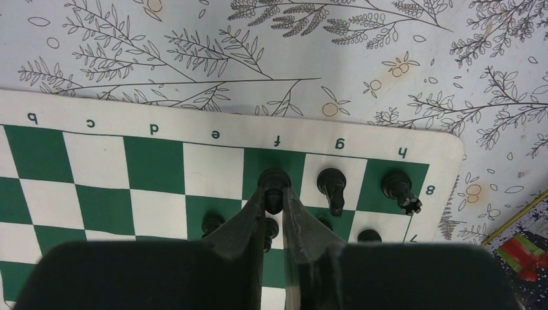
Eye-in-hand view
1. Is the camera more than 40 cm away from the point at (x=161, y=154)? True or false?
False.
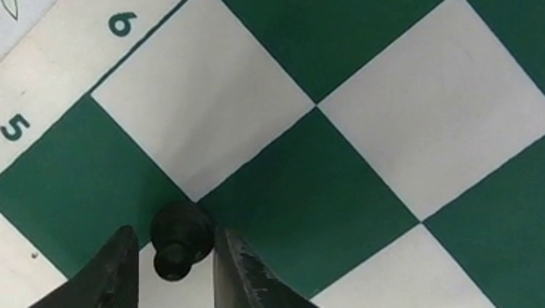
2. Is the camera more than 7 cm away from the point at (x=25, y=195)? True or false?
True.
